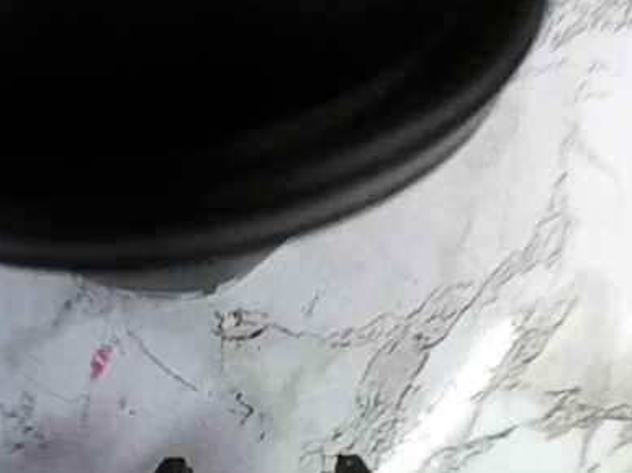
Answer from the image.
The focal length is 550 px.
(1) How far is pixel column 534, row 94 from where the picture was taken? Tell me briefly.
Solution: It's about 17.6 cm away.
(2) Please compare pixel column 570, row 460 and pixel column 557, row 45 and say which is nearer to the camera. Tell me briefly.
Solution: Pixel column 570, row 460 is nearer the lens.
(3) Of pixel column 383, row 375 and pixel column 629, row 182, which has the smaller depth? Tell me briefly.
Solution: That would be pixel column 383, row 375.
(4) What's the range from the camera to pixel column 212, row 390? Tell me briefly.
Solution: It's about 13.1 cm away.
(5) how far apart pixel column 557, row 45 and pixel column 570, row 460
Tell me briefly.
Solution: Somewhere around 14.3 cm.
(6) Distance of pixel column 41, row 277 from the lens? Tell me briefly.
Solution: It's 12.9 cm away.
